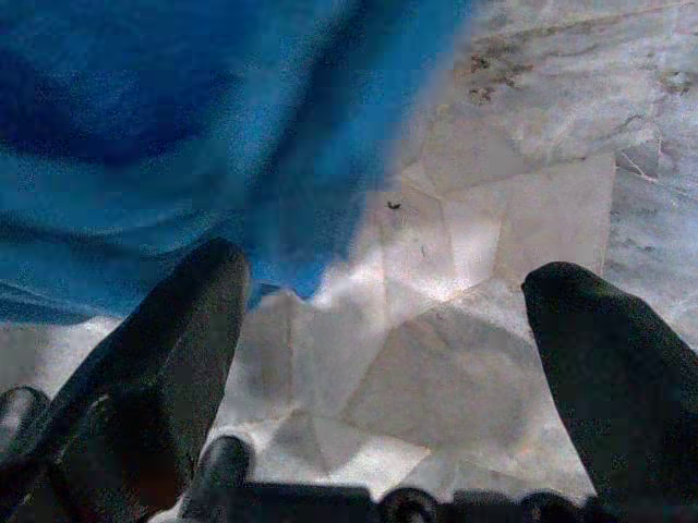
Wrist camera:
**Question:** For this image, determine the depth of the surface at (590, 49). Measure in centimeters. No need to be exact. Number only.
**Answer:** 92

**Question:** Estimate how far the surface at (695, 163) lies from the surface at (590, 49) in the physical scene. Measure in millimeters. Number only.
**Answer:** 317

